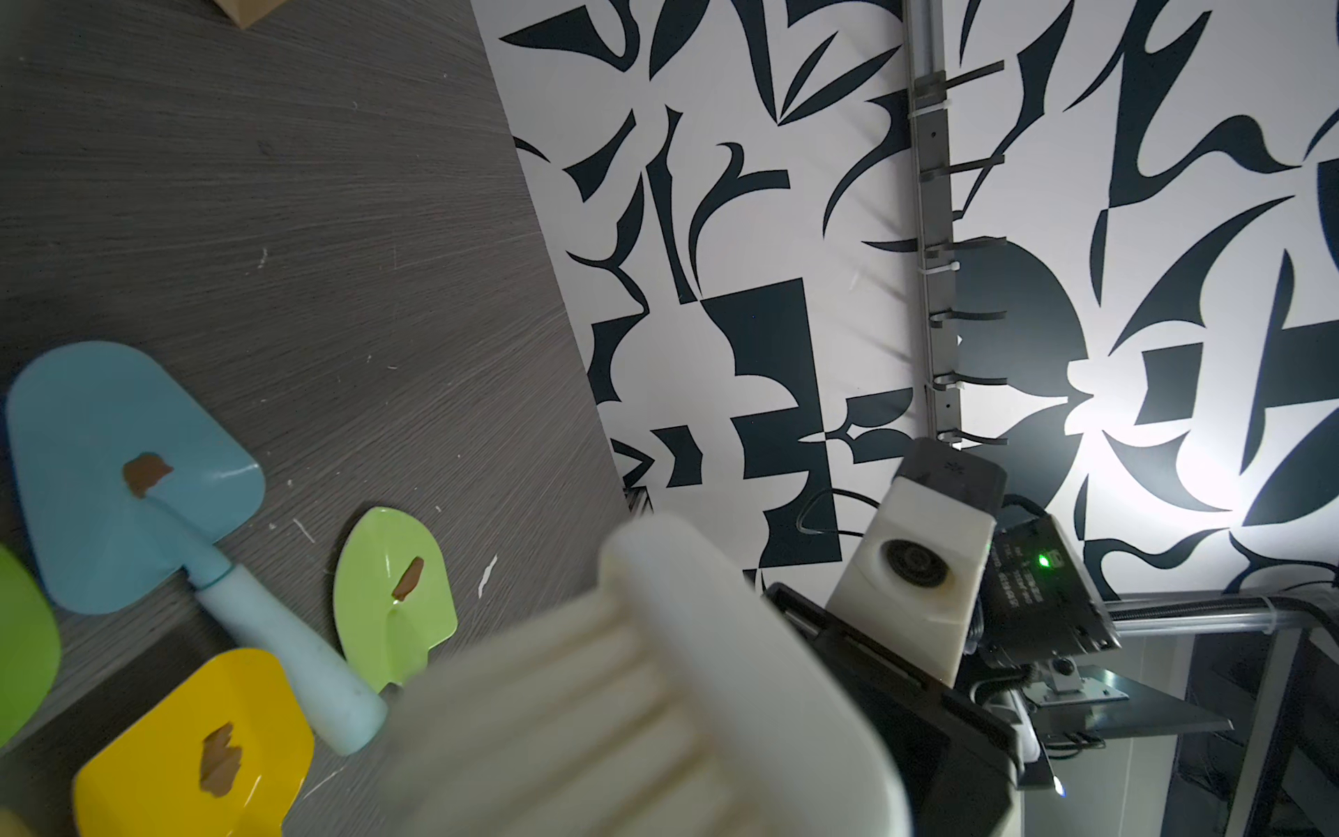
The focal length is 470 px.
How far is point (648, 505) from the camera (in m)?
0.75
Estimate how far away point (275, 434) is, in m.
0.24
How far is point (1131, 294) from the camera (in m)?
0.55
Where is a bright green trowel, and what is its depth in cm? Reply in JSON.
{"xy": [392, 591], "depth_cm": 28.7}
